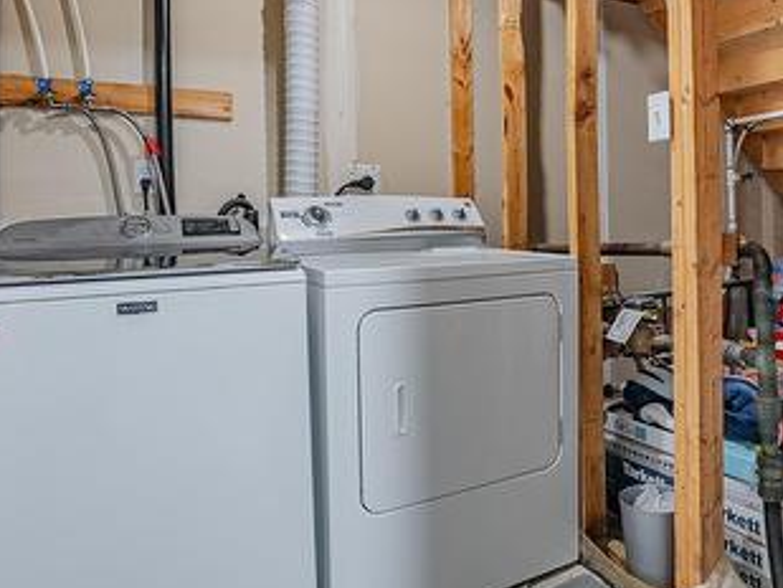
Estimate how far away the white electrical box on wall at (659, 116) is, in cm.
168.6
